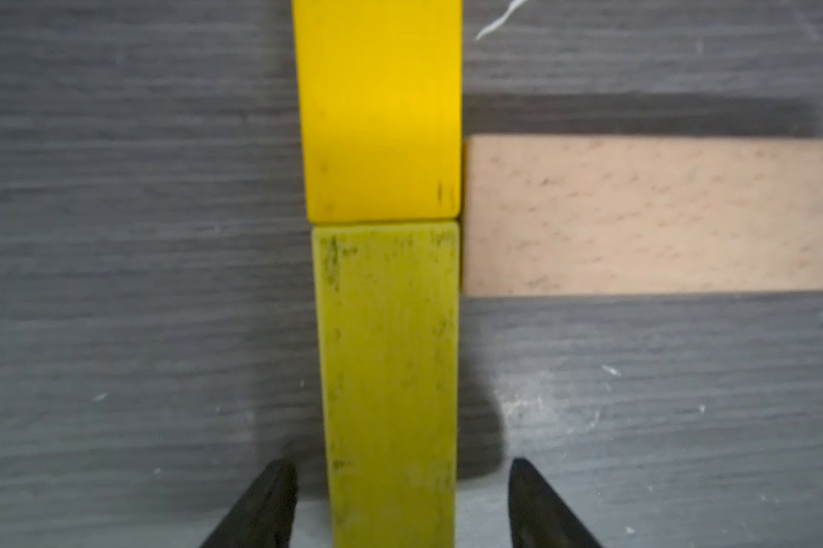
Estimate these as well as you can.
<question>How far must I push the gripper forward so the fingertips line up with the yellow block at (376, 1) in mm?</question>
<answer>7 mm.</answer>
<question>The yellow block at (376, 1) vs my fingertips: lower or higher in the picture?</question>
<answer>Higher.</answer>
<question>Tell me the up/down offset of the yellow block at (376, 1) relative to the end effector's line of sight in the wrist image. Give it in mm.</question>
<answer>Up: 97 mm.</answer>
